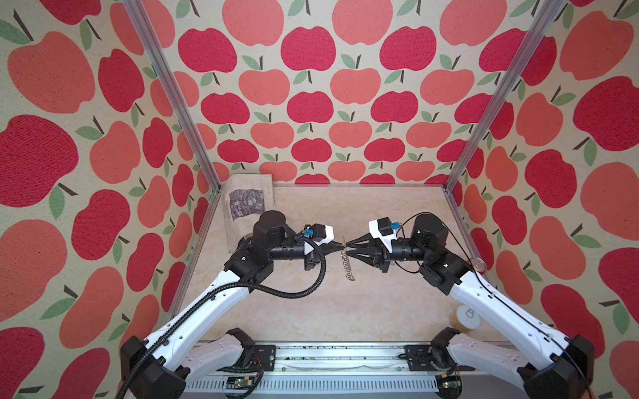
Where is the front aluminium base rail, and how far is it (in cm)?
(282, 371), 73.4 cm
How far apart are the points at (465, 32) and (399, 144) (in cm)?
44.1
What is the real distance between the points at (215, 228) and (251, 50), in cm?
71.5
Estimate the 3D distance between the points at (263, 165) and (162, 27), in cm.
60.1
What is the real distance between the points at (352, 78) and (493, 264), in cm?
89.4
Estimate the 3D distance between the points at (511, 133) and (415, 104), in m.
0.352
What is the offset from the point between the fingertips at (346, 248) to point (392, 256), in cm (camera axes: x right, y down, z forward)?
10.7, 1.2, -3.7
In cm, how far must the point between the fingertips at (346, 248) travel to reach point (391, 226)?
14.2
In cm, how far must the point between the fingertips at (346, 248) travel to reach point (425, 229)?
19.7
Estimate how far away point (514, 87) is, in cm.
86.0
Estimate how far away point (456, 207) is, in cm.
120.5
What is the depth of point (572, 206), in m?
0.656
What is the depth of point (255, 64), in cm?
86.7
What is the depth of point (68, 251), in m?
0.539
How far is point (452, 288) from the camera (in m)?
0.516
